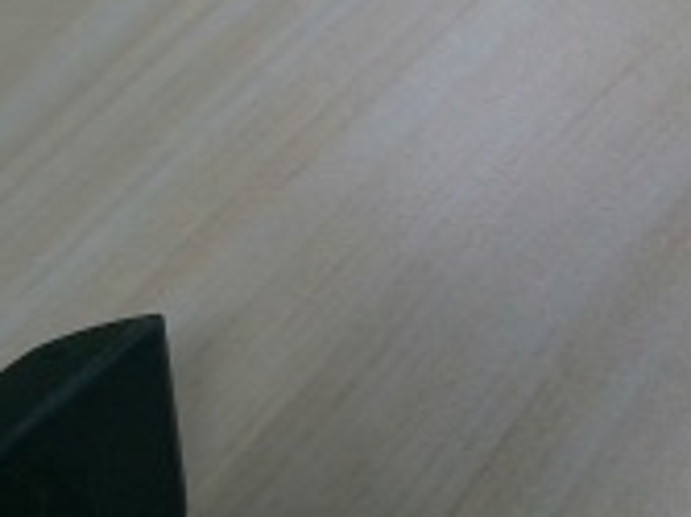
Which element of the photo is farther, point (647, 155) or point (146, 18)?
point (146, 18)

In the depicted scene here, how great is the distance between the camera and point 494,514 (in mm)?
97

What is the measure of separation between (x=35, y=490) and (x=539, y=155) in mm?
75

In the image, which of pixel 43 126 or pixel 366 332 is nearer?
pixel 366 332

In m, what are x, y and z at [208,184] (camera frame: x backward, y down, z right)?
(-0.125, -0.010, -0.017)

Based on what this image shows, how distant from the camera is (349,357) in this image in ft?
0.357

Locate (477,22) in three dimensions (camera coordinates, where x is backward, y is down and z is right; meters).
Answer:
(-0.131, -0.035, 0.020)

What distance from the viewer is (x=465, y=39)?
0.130 metres

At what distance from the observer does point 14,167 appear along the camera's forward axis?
131 millimetres

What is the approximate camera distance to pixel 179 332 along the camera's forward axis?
0.376 ft

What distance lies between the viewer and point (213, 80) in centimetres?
13.3

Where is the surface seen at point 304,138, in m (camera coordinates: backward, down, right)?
(-0.126, -0.016, -0.005)

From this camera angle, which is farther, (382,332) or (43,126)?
(43,126)

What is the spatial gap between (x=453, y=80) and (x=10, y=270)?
0.205ft

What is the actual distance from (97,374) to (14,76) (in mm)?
77

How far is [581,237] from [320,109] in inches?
1.61

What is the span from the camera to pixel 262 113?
0.423ft

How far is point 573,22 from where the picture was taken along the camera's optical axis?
128 mm

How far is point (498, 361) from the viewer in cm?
10.5

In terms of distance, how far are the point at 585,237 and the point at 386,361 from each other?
0.030 m

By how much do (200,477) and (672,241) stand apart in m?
0.063
